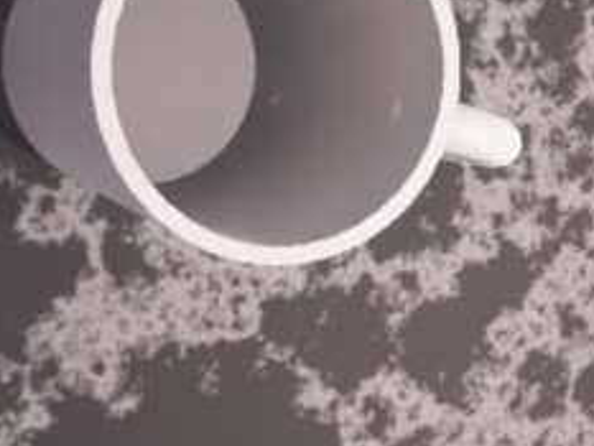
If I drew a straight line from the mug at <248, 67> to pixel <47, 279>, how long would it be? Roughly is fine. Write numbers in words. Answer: seventy-four millimetres
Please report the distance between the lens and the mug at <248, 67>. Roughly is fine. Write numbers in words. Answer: three hundred eleven millimetres
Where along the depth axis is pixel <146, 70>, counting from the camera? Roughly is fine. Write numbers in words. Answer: three hundred two millimetres
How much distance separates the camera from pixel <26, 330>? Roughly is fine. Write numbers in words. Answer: three hundred four millimetres
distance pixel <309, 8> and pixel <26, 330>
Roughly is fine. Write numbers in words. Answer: one hundred nine millimetres
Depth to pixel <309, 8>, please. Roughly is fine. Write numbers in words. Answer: two hundred sixty-six millimetres
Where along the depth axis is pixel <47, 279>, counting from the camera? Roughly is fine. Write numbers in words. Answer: three hundred five millimetres
